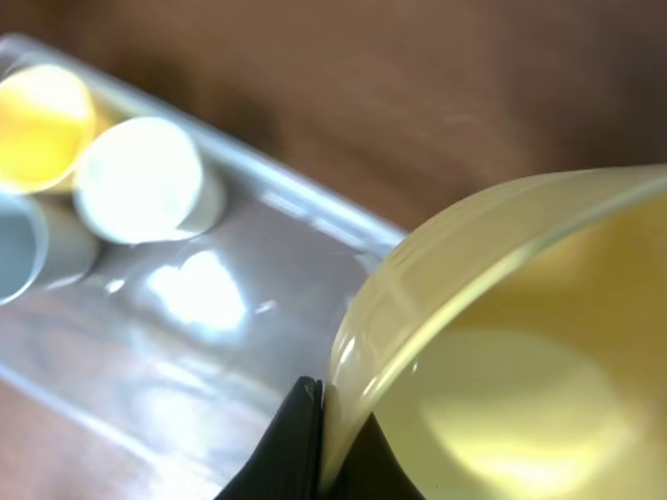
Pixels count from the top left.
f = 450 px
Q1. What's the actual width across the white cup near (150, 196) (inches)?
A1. Approximately 3.3 in

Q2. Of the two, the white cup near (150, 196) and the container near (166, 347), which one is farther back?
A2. The container

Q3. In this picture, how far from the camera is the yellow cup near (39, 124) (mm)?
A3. Approximately 293 mm

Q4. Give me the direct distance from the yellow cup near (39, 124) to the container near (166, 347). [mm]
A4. Approximately 187 mm

